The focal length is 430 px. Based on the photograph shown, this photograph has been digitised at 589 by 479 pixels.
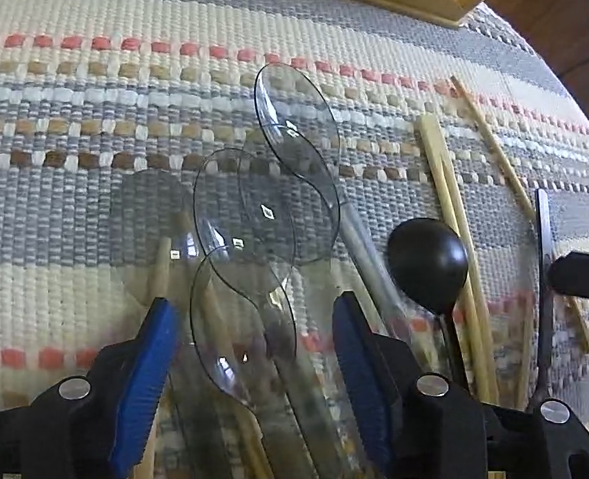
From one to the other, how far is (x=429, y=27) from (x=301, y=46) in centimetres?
10.8

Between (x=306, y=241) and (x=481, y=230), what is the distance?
102 mm

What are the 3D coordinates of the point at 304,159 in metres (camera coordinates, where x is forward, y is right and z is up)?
(0.171, 0.004, 0.033)

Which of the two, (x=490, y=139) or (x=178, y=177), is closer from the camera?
(x=178, y=177)

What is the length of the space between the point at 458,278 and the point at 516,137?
131 mm

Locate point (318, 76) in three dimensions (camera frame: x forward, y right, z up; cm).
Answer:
(18.8, 1.2, 7.5)

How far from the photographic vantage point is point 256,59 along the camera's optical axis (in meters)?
0.177

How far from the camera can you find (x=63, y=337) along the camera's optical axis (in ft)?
0.385

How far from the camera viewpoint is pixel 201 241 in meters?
0.145

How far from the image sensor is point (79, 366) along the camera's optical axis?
4.61 inches

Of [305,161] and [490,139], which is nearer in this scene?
[305,161]

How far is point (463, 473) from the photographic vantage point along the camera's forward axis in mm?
56

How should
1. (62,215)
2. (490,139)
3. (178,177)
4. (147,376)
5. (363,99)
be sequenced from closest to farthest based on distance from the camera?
(147,376) → (62,215) → (178,177) → (363,99) → (490,139)

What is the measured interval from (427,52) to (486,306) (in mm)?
150

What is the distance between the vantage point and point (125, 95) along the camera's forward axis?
0.147 metres

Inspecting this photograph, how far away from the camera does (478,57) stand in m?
0.256

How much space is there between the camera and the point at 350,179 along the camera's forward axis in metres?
0.178
